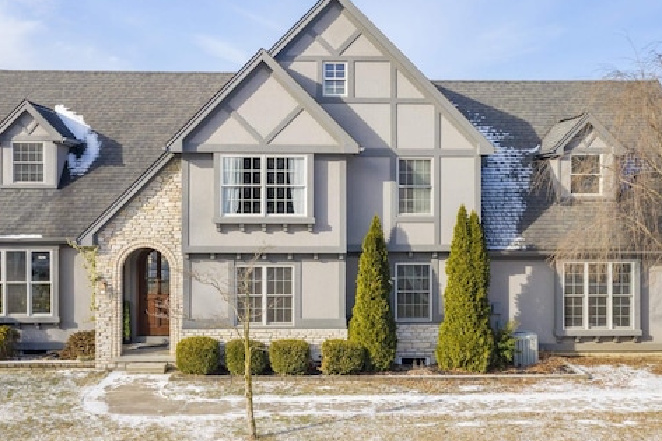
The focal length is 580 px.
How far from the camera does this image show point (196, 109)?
20.7 metres

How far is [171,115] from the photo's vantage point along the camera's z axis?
2051 centimetres

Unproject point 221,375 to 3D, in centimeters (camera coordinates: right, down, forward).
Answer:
(-285, 404, 1521)

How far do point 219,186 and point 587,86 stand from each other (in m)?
14.0

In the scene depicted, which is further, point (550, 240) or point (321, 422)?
point (550, 240)

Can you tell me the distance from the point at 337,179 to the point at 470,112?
271 inches

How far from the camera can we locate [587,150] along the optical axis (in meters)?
17.5

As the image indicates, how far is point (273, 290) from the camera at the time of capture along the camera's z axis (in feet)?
53.1

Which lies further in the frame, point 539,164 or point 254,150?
point 539,164

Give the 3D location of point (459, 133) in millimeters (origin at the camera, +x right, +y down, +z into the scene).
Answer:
(3711, -2508, 16835)

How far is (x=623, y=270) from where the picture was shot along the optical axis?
1745 centimetres

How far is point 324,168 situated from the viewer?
626 inches

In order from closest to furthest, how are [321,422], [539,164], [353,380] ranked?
[321,422] < [353,380] < [539,164]

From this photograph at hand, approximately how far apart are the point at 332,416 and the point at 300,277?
4.66 meters

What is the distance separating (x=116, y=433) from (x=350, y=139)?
8.97 m

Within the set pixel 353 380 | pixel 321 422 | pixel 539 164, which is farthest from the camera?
pixel 539 164

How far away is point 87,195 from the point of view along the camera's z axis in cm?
1846

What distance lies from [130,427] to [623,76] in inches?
574

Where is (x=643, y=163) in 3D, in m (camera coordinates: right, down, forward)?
(8.43, -1.56, 15.85)

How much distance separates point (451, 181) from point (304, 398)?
7378mm

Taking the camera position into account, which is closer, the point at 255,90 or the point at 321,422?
the point at 321,422

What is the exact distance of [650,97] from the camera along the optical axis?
15107mm

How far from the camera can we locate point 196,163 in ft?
52.0
